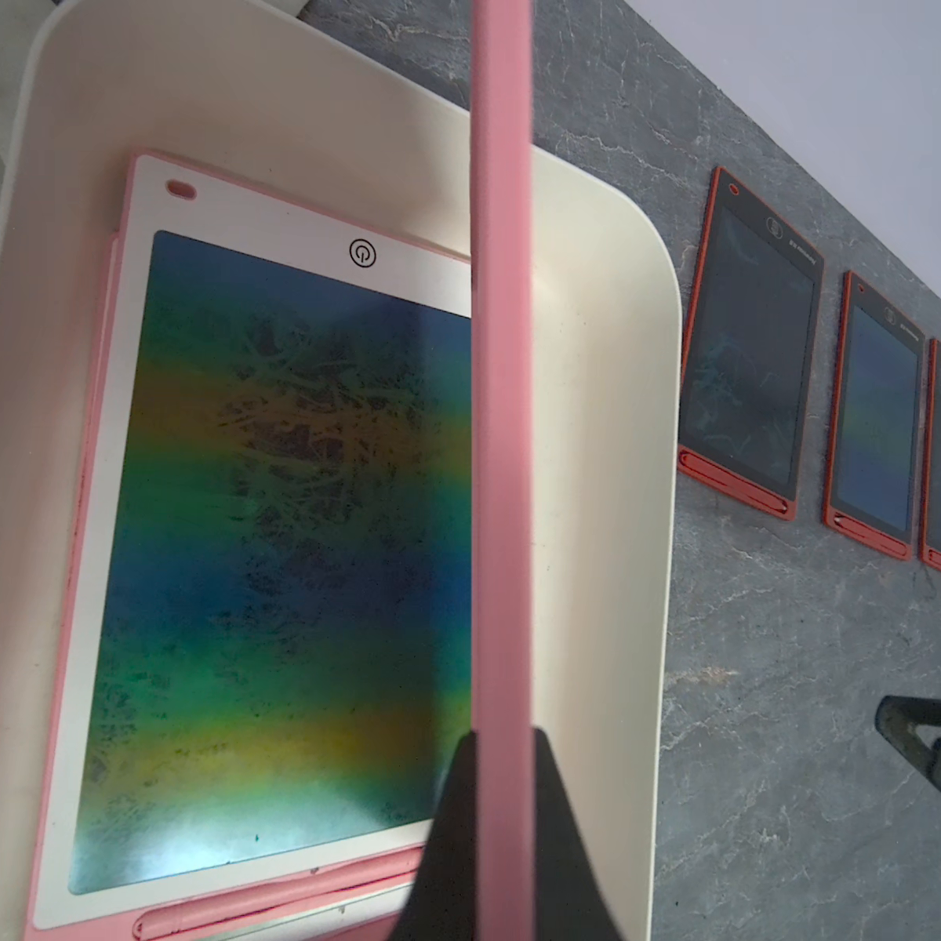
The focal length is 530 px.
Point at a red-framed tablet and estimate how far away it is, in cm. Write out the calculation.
Pixel: (755, 299)
Opposite edges: (731, 495), (765, 203)
Size in pixels = √((765 - 731)² + (495 - 203)²) = 294 px
True size ≈ 22.5 cm
Depth = focal length · true size / size in pixels = 530 · 22.5 / 294 = 40.6 cm
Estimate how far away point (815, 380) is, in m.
0.449
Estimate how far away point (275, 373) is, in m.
0.231
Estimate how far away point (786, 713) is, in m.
0.401
